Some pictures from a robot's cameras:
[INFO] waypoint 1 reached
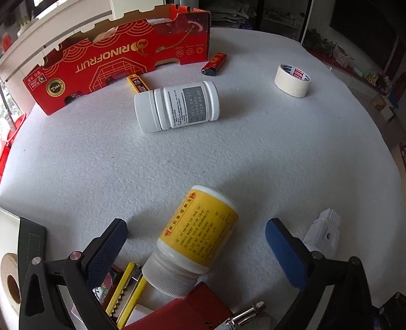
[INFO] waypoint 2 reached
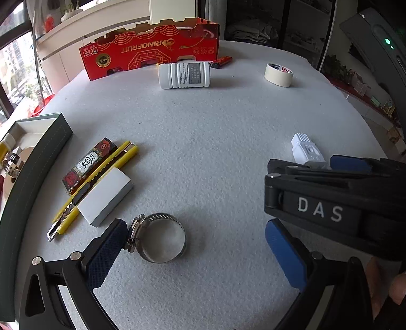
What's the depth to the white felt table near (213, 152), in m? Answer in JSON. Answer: {"value_m": 0.15}
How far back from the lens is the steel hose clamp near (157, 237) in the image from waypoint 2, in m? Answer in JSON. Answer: {"value_m": 0.10}
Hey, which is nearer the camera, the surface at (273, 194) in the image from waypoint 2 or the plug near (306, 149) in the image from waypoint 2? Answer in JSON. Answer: {"value": "surface at (273, 194) in the image from waypoint 2"}
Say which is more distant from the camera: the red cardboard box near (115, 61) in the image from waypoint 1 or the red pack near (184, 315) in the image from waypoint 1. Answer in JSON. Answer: {"value": "red cardboard box"}
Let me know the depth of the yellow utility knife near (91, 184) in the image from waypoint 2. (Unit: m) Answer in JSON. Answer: {"value_m": 0.12}
